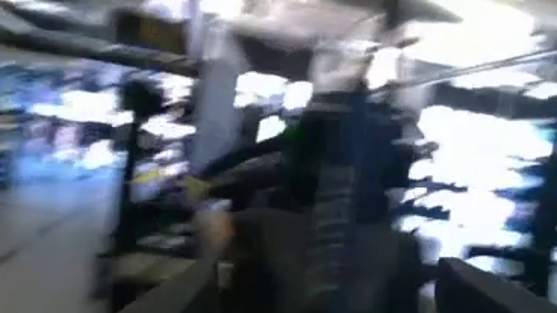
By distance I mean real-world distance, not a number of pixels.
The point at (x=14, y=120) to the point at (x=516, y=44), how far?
4.69 m
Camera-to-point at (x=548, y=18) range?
3.90 m
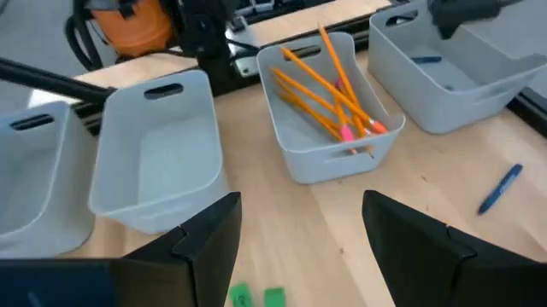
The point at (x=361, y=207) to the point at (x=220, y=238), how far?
0.27 m
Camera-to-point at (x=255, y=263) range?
0.30 m
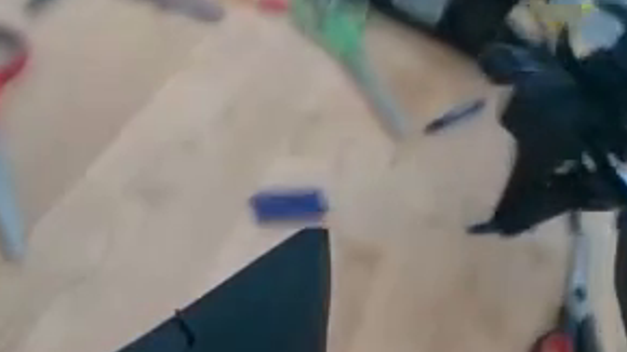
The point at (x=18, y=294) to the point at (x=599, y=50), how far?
0.35 m
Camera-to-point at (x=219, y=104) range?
0.52 m
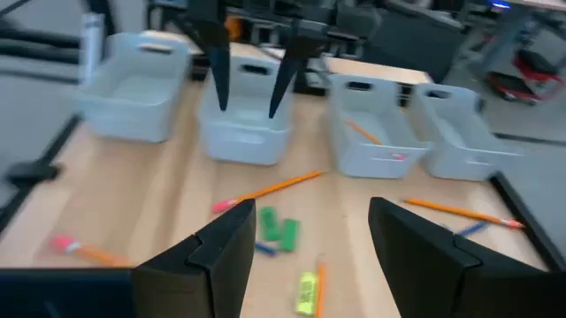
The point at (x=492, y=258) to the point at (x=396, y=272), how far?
0.03 m
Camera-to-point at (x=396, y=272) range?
0.09 m
